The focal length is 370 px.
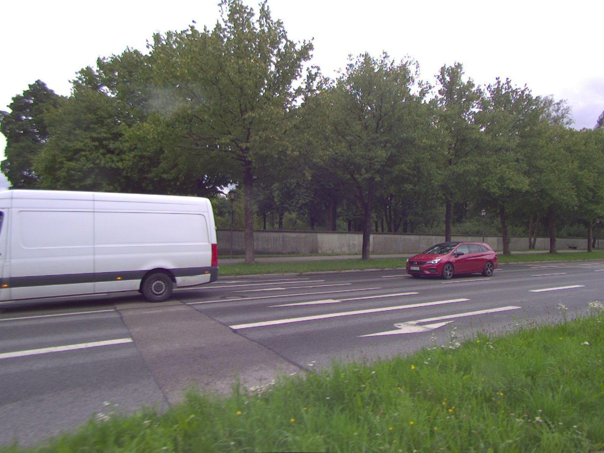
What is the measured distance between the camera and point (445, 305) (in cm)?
812

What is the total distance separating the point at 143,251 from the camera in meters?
8.94

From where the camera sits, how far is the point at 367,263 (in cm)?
2024

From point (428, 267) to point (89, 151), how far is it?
1923 centimetres

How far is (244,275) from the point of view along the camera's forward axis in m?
16.0

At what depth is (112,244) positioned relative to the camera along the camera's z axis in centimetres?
861

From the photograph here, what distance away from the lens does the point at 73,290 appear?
8139 mm

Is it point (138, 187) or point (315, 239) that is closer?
point (138, 187)

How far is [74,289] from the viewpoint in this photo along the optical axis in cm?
815

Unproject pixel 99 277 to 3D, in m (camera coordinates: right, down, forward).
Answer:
(-4.61, 1.12, 8.40)

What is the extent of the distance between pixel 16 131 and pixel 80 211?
26.8m

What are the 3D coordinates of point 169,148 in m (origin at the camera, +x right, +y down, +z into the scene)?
(-6.01, -3.38, 16.75)

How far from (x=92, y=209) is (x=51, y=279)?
1.67 metres

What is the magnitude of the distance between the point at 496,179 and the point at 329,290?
61.3 feet

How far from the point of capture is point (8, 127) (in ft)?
92.9

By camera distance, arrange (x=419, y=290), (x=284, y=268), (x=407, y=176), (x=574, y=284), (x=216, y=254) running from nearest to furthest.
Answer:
(x=216, y=254) → (x=419, y=290) → (x=574, y=284) → (x=284, y=268) → (x=407, y=176)

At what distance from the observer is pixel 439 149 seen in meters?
22.6

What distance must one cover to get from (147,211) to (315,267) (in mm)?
10377

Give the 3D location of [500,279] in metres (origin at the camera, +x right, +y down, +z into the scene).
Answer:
(7.24, 1.86, 13.64)

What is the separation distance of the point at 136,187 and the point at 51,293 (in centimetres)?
1985

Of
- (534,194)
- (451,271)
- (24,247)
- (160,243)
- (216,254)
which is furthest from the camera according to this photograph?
(534,194)

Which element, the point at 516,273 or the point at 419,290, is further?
the point at 516,273
